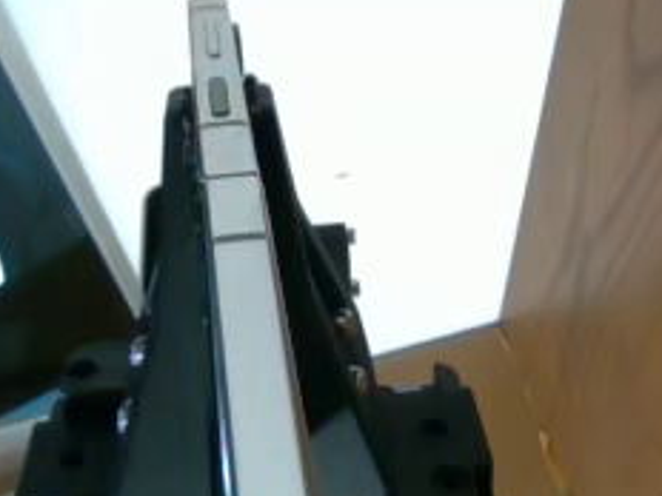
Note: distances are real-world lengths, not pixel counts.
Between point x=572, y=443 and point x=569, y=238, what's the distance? About 24.5 cm.
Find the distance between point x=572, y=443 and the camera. About 88.8 cm.
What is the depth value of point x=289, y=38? About 59.8 cm.
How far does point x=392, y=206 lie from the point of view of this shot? About 79.3 cm.
